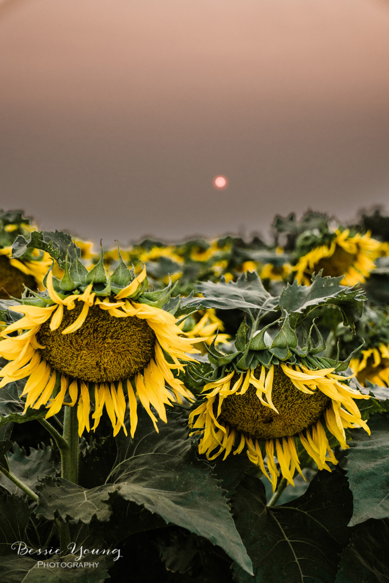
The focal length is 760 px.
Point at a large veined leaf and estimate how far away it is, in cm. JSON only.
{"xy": [153, 487], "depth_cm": 86.0}
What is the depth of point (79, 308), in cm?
84.5
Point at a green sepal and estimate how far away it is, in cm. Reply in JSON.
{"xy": [120, 275], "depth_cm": 84.6}
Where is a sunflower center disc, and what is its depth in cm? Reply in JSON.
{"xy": [99, 345], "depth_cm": 86.2}
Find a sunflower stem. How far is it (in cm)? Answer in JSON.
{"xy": [68, 465], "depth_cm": 94.9}
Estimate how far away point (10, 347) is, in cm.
84.9
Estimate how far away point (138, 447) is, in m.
0.95
